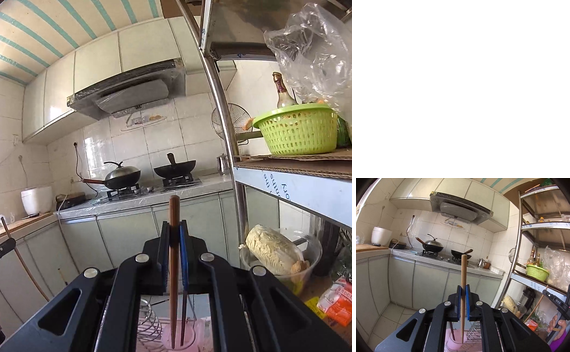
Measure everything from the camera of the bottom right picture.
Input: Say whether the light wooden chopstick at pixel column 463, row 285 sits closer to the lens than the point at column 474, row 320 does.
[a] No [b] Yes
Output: [a] No
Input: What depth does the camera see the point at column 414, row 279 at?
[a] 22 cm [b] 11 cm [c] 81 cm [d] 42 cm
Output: [c] 81 cm
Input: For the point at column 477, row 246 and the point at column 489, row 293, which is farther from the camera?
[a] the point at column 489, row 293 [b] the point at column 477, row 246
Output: [b] the point at column 477, row 246
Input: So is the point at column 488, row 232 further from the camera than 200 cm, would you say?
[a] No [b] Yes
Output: [a] No
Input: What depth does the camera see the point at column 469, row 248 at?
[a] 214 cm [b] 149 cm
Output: [b] 149 cm
